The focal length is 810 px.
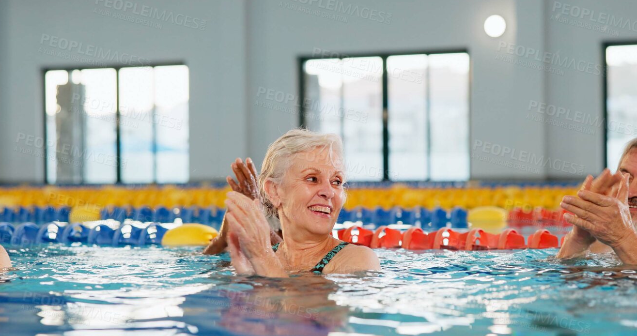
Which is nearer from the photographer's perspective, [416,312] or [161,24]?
[416,312]

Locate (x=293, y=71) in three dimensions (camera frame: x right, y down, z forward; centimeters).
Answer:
(-46, -176, 1489)

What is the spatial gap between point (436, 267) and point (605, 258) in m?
0.78

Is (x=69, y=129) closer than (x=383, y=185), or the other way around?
(x=383, y=185)

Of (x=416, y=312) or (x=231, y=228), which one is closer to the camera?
(x=416, y=312)

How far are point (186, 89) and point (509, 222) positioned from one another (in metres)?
8.98

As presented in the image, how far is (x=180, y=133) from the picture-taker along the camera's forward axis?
51.6 feet

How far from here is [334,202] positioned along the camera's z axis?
3.09m

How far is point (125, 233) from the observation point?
641 cm

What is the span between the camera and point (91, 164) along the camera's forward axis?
643 inches

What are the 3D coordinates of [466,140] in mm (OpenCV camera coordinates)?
(2629, -487, 14394)

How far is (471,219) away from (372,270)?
5.05 meters

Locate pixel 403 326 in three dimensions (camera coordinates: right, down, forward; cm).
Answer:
(24, 45, 229)

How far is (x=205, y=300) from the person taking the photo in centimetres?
282

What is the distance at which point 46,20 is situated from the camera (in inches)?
636

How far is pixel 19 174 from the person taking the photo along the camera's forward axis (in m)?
16.2

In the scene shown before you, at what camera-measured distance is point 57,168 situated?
1639 centimetres

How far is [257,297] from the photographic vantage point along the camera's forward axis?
281 cm

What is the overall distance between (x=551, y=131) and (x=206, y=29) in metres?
6.52

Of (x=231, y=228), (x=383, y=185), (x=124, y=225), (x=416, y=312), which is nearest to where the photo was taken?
(x=416, y=312)

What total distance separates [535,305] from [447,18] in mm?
11882

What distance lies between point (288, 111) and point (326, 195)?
11.9 metres

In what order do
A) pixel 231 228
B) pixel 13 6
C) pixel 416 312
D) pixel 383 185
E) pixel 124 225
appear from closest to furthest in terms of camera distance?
pixel 416 312 < pixel 231 228 < pixel 124 225 < pixel 383 185 < pixel 13 6
